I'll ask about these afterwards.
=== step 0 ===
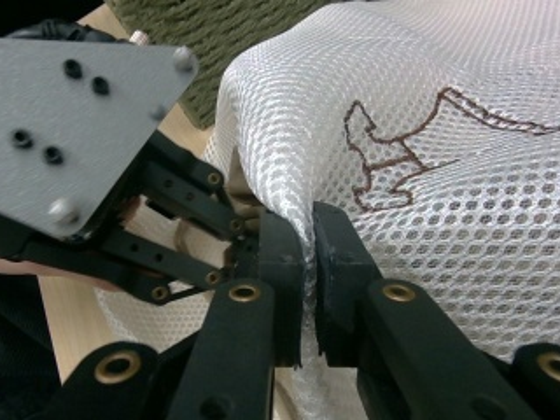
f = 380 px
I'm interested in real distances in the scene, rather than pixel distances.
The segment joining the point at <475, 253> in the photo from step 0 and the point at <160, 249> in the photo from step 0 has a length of 11.3 cm.
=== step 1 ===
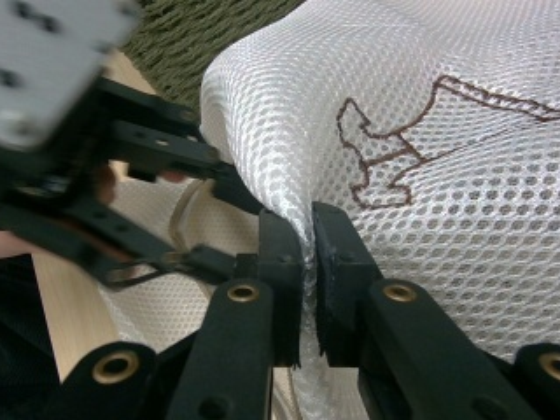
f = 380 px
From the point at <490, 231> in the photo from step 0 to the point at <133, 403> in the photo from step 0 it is 9.4 cm.
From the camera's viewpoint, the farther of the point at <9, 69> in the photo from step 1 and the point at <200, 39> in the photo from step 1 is the point at <200, 39> in the photo from step 1.
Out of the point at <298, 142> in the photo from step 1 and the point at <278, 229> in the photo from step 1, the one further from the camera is the point at <298, 142> in the photo from step 1.
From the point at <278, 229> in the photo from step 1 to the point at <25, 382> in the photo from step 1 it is 31.8 cm.
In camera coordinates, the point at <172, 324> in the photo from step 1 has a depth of 22.3 cm.
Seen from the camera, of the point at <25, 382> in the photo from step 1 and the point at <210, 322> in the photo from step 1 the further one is the point at <25, 382> in the photo from step 1.
